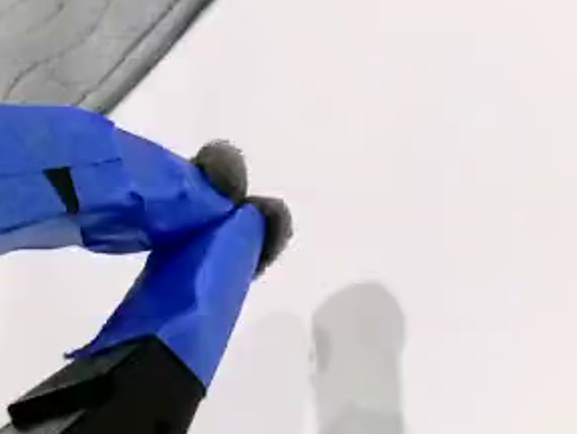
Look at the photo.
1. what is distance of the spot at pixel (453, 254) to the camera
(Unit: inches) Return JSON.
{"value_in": 5.7}
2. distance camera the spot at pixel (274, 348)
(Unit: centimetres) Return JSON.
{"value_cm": 17.4}
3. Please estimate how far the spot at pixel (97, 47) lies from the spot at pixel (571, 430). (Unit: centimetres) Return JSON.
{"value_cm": 18.0}
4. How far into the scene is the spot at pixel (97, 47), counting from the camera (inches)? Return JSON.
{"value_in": 10.2}
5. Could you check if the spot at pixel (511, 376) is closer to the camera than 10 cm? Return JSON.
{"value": false}
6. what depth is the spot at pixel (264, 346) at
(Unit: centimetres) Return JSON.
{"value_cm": 17.7}
